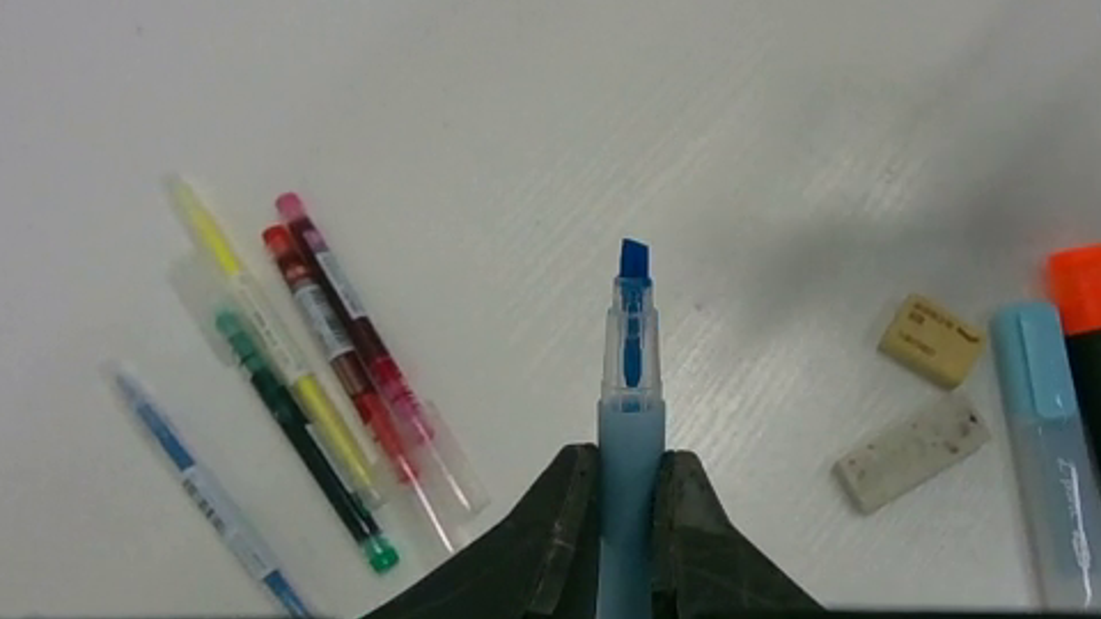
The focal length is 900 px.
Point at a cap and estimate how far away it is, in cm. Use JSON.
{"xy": [1086, 276], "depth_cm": 32.6}
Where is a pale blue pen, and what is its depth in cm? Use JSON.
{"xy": [634, 413], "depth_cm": 14.3}
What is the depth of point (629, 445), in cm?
14.2
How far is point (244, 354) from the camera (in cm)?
32.3
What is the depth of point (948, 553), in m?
0.316
